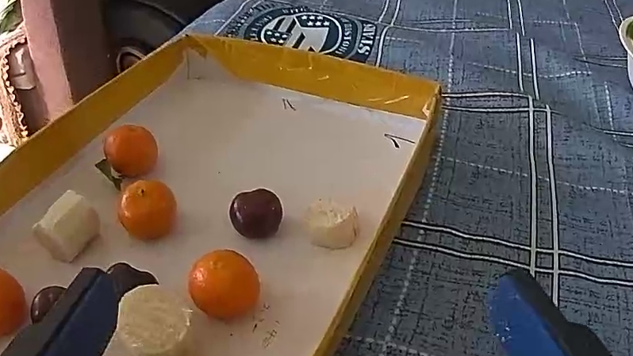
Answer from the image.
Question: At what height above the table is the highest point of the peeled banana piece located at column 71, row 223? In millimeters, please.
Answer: 28 millimetres.

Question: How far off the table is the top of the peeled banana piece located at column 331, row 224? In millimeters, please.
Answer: 18 millimetres.

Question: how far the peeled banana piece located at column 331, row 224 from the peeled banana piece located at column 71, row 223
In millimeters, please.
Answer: 148 millimetres.

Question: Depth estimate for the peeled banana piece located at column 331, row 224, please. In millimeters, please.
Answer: 264 millimetres.

